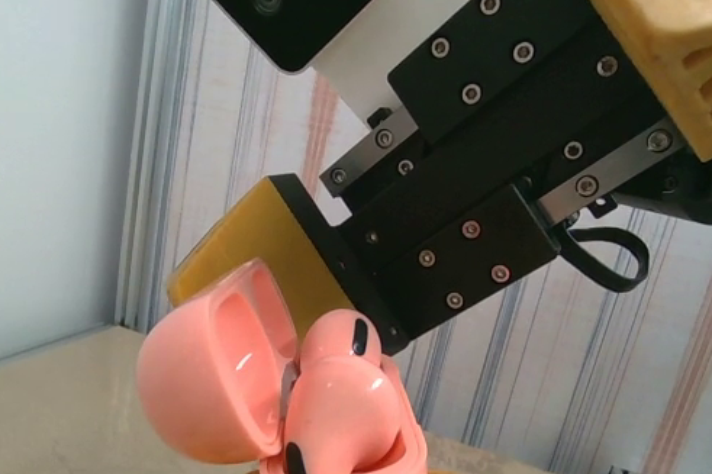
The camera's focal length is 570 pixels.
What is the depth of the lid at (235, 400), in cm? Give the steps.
Physical size ~ 2.2 cm
Endpoints: (188, 300), (262, 457)
Size in pixels = sqrt((262 - 188)**2 + (457 - 300)**2) = 174 px
Depth = focal length * physical size / size in pixels = 570 * 2.2 / 174 = 7.2 cm
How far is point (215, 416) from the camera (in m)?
0.067
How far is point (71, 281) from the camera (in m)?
0.854
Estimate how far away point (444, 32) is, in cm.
14.5
